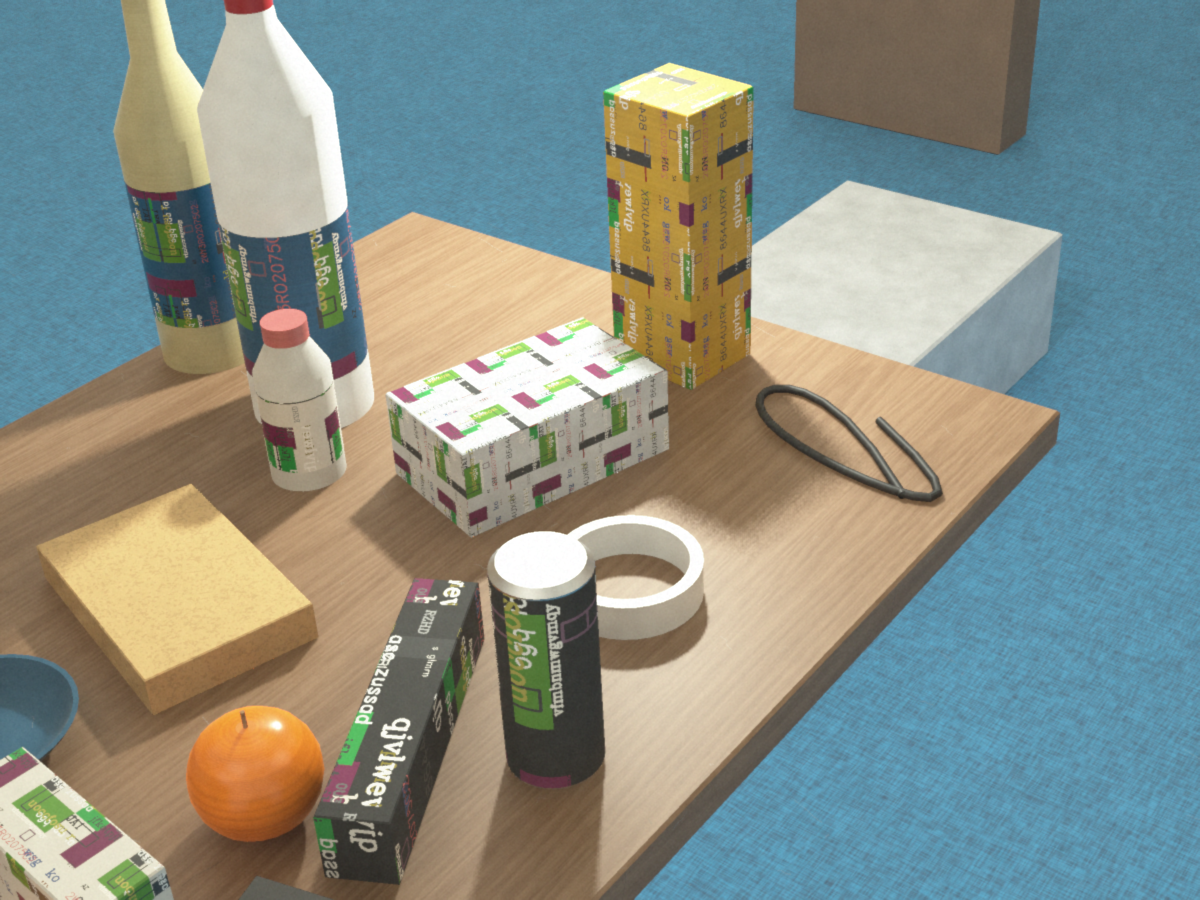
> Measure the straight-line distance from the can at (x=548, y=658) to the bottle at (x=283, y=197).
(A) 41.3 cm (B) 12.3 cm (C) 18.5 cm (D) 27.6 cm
(A) 41.3 cm
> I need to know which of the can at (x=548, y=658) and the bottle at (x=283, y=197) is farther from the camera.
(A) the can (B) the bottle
(B) the bottle
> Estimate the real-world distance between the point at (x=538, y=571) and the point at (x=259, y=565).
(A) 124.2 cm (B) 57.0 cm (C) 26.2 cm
(C) 26.2 cm
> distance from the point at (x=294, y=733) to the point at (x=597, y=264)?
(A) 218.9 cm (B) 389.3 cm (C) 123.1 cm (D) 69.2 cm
(A) 218.9 cm
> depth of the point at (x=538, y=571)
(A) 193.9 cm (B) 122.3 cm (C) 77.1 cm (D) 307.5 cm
(C) 77.1 cm
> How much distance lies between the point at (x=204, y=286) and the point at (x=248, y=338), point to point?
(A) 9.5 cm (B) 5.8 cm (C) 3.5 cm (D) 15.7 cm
(A) 9.5 cm
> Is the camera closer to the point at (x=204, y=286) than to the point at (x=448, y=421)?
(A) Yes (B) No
(B) No
